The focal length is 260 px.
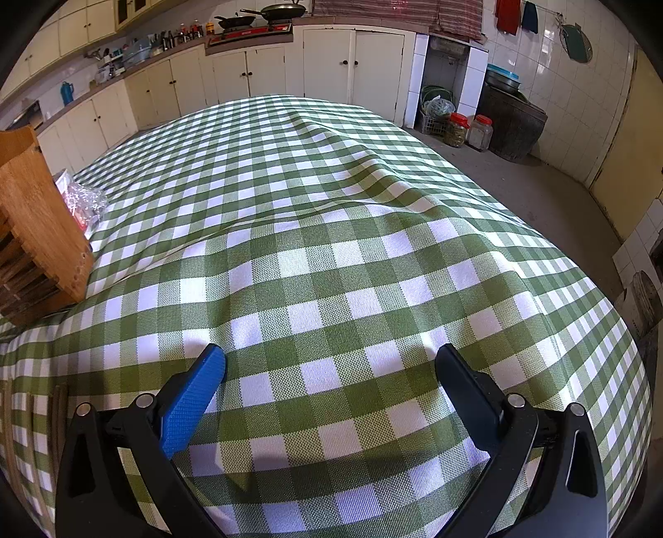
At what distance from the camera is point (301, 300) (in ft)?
0.422

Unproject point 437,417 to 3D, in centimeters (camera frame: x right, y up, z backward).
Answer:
(4.8, -6.3, -9.7)

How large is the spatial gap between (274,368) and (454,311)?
0.098m

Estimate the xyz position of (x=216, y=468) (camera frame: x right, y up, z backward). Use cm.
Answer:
(-5.1, -8.3, -8.0)

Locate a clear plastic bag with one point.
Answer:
(83, 203)

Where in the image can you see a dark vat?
(514,120)

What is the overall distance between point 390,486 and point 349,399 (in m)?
0.045

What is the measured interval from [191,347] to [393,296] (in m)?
0.110

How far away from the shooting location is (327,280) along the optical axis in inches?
5.31

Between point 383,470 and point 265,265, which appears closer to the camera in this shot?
point 383,470

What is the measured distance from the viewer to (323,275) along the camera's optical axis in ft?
0.446

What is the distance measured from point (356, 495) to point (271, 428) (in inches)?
1.85

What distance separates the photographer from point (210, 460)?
82mm

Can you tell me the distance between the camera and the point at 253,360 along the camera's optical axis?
0.372 ft

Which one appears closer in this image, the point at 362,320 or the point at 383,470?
the point at 383,470

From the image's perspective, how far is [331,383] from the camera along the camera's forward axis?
0.352 ft

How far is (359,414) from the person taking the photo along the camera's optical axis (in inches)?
3.90

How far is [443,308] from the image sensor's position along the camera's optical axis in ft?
0.424
